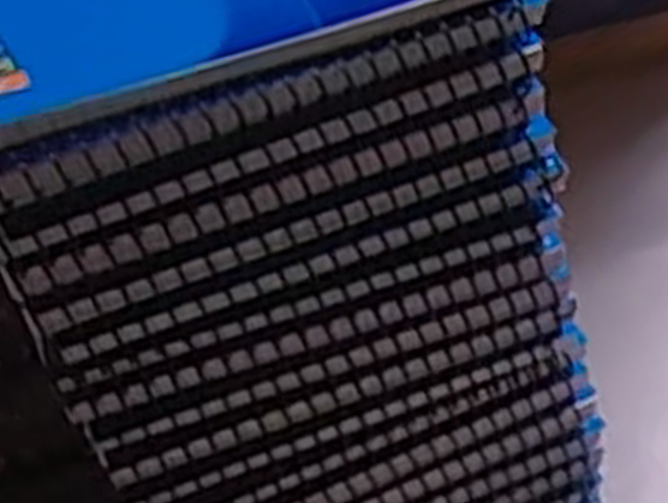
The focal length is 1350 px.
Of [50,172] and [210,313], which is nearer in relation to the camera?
[50,172]

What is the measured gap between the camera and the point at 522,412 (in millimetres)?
385

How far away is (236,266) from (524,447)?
126 millimetres

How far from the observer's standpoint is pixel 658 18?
0.665m

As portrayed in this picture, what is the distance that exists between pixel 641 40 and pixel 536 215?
358 mm

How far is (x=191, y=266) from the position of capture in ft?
0.993

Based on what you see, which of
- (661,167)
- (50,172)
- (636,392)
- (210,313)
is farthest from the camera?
(661,167)

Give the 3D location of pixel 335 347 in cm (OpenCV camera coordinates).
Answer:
(0.0, 2.4, 33.7)

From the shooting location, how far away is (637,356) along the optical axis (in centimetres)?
53.8

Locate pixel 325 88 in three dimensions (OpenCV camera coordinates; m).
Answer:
(-0.002, -0.035, 0.293)

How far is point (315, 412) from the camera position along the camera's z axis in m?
0.348

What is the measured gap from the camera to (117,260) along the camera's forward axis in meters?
0.292

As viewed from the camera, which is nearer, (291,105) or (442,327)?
(291,105)

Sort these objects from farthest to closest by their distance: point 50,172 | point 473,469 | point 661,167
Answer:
point 661,167, point 473,469, point 50,172

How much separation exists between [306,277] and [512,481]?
115mm

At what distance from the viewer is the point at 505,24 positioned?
0.307 meters

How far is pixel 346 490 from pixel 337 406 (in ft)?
0.098

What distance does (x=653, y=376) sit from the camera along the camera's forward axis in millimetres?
531

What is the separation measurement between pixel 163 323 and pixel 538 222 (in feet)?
0.319

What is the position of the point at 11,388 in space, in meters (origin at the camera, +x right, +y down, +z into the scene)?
(-0.320, 0.136, 1.356)

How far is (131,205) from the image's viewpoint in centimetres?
28.5

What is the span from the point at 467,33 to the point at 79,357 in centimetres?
11.3

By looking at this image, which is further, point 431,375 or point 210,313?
point 431,375
